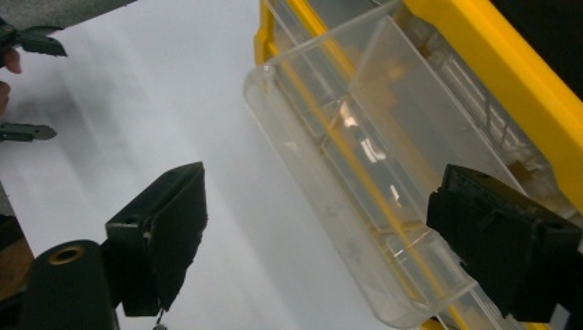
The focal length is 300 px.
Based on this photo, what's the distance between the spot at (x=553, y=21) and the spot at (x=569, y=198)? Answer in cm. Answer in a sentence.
The distance separating the spot at (x=553, y=21) and the spot at (x=569, y=198) is roughly 7.0cm.
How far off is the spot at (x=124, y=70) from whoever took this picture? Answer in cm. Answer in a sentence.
The estimated depth of the spot at (x=124, y=70) from the camera is 44.3cm.
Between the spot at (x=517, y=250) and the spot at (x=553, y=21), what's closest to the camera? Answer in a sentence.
Between the spot at (x=517, y=250) and the spot at (x=553, y=21), the one more in the foreground is the spot at (x=517, y=250).
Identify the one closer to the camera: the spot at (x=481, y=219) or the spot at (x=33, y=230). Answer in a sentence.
Comparing the spot at (x=481, y=219) and the spot at (x=33, y=230), the smaller distance from the camera belongs to the spot at (x=481, y=219).
